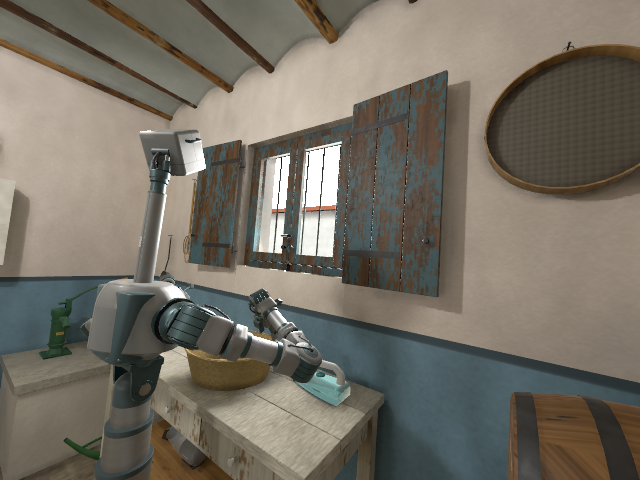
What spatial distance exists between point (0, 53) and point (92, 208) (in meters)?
1.138

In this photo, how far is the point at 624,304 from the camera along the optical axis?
0.810 metres

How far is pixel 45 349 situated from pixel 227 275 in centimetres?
151.3

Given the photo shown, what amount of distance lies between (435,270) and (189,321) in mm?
880

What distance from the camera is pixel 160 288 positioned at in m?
0.751

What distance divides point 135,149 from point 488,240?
294.8 centimetres

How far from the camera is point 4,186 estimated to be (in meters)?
1.698

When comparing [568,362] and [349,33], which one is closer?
[568,362]

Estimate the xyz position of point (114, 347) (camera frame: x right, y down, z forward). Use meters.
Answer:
(-0.541, 0.283, 0.684)

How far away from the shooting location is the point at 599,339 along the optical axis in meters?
0.833

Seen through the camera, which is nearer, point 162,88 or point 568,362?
point 568,362

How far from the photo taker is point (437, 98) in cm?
109.6

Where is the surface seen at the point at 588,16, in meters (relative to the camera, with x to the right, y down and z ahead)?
(0.953, -0.793, 0.922)

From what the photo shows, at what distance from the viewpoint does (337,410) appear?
1.037 m

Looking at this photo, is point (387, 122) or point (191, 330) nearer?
point (191, 330)

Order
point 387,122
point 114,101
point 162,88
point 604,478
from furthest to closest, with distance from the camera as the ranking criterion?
point 114,101 → point 162,88 → point 387,122 → point 604,478

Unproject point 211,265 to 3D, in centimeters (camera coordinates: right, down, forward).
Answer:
(-80.8, 19.0, 193.5)

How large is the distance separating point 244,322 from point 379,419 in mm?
1018

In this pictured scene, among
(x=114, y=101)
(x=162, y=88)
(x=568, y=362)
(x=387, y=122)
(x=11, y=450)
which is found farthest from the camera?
(x=114, y=101)

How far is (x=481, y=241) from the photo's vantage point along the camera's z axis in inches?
41.01

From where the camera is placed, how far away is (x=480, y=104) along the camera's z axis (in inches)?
42.92

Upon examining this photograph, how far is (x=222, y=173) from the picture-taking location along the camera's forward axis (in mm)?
1970

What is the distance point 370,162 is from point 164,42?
161.2 cm
